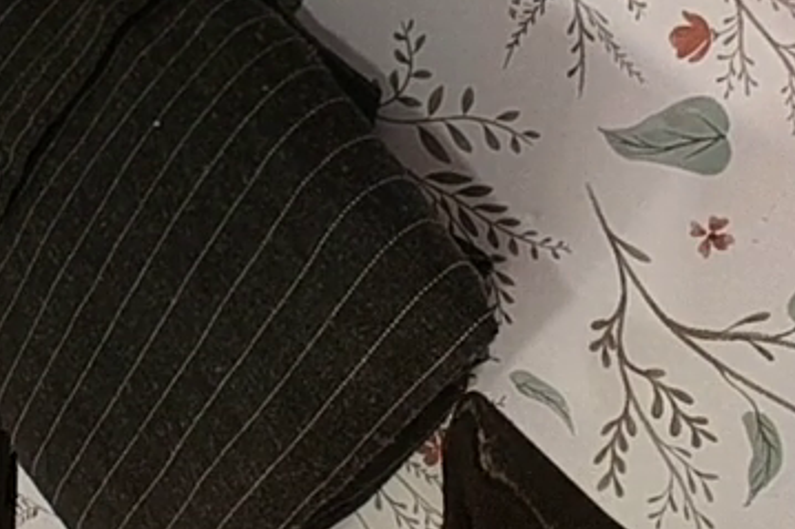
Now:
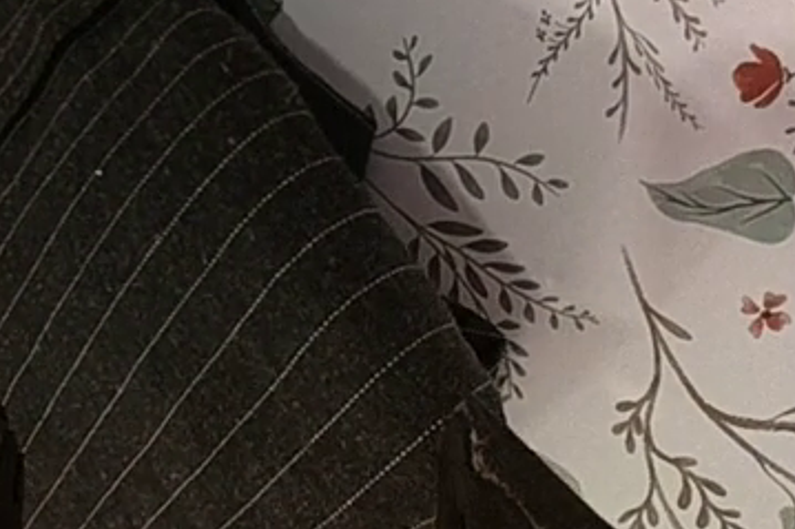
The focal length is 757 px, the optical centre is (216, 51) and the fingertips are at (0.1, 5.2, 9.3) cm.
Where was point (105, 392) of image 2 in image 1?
[160, 306]
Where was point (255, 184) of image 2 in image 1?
[284, 118]
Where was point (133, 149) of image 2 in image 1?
[185, 102]
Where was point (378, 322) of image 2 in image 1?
[382, 211]
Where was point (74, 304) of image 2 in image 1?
[134, 233]
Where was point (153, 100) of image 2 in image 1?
[201, 64]
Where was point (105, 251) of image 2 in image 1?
[162, 185]
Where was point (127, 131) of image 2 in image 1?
[180, 89]
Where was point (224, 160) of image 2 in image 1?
[259, 102]
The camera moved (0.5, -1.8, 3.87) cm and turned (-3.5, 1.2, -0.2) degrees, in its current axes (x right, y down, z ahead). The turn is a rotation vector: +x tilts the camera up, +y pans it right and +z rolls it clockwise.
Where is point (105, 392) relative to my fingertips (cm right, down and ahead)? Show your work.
Match in image 1: (160, 306)
Lens distortion: too large to triangulate
Depth by eye ≈ 14.4 cm
Right of the camera ≈ -2.3 cm
Down from the camera ≈ 7.0 cm
From the fingertips = (right, down, depth) − fingertips = (-2.3, 7.0, 14.4) − (0.1, 5.2, 9.3) = (-2.4, 1.8, 5.1) cm
Is that point where the fingertips would close? no
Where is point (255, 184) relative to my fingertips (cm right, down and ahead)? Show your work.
Match in image 1: (284, 118)
Lens distortion: small
With the camera's turn undone = (284, 118) rotated by (3.5, -1.2, 0.2) degrees = (268, 72)
Disparity in y = 72 − 184 = -112 px
Pixels from centre = 72 − 51 = 21 px
Depth = (focal length × move down − pixels from centre × move ahead) / disparity = (757 × (-1.8) − 21 × 3.87) / (-112) = (-1362.6 − 81.27) / (-112) = -1443.87 / (-112) = 12.9 cm
Right of the camera = (x − centre x) × depth / focal length = (255 − 216) × 12.9 / 757 = 0.7 cm
Down from the camera = (y − centre y) × depth / focal length = (184 − 51) × 12.9 / 757 = 2.3 cm
From the fingertips = (right, down, depth) − fingertips = (0.7, 2.3, 12.9) − (0.1, 5.2, 9.3) = (0.6, -2.9, 3.6) cm
Is that point where the fingertips would close? no
